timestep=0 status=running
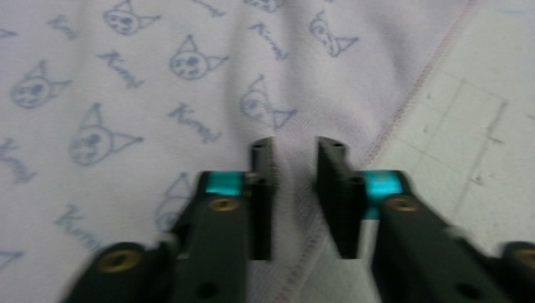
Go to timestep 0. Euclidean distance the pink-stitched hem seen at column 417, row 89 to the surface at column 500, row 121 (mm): 38
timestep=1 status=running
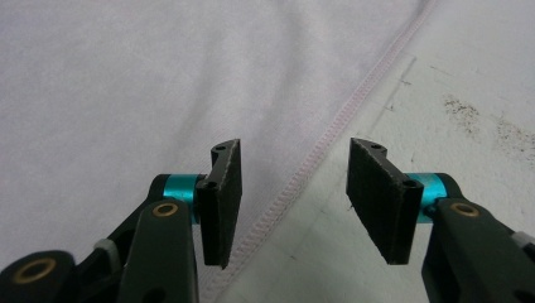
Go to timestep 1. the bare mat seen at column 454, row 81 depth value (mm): 159
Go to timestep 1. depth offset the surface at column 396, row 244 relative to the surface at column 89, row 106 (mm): -82
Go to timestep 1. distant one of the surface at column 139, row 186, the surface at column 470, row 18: surface at column 470, row 18
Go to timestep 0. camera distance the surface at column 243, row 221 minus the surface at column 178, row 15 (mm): -96
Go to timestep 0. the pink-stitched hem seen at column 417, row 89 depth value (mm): 131
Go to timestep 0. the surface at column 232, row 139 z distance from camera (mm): 121
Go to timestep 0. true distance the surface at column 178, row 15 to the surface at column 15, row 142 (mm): 104
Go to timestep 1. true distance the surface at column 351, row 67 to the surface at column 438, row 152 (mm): 69
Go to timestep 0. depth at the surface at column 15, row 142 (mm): 113
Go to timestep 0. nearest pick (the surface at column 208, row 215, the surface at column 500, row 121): surface at column 208, row 215
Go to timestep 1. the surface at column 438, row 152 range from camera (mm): 136
